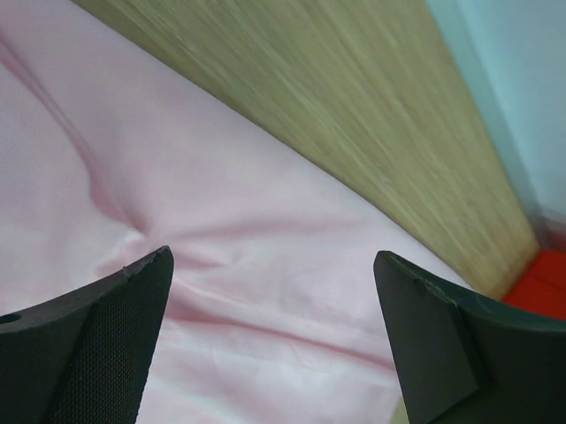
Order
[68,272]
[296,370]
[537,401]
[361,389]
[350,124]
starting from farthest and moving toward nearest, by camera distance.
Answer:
1. [361,389]
2. [296,370]
3. [350,124]
4. [68,272]
5. [537,401]

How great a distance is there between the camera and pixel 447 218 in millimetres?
340

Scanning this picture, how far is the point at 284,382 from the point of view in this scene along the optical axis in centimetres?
31.5

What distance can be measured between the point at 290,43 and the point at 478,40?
0.553 ft

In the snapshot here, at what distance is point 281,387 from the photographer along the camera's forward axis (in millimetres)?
315

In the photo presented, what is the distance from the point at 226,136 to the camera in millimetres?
208

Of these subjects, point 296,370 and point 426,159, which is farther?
point 296,370

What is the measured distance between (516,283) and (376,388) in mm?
241

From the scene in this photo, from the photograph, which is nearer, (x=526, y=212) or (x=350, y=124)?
(x=350, y=124)

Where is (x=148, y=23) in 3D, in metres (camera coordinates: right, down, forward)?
(-0.067, -0.094, 0.169)

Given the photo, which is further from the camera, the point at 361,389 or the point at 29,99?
the point at 361,389

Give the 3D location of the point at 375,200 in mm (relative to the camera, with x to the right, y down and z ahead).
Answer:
(75, -11, 285)

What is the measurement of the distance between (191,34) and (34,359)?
167 mm

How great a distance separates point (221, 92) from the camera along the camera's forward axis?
197 mm

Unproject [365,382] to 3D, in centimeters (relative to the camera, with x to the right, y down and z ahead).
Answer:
(9.0, 18.5, 37.9)

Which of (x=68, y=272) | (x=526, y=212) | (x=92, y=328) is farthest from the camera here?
(x=526, y=212)

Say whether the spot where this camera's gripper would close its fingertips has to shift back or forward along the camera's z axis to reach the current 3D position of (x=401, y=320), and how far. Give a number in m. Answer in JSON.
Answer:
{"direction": "back", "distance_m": 0.032}

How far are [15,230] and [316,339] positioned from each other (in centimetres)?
24.1

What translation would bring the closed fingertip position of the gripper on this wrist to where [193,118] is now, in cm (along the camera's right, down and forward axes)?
(-4.8, -7.2, 4.6)

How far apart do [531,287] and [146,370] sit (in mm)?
495

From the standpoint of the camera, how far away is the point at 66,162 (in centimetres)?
17.4

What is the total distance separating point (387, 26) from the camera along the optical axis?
0.760 ft

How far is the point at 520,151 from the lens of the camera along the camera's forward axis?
35.9 centimetres

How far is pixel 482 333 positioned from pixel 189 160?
17.1cm

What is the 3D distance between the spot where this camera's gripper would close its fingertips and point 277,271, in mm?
116

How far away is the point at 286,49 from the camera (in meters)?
0.206

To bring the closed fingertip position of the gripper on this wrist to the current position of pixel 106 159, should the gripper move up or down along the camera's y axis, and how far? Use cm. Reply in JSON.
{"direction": "up", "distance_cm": 4.7}
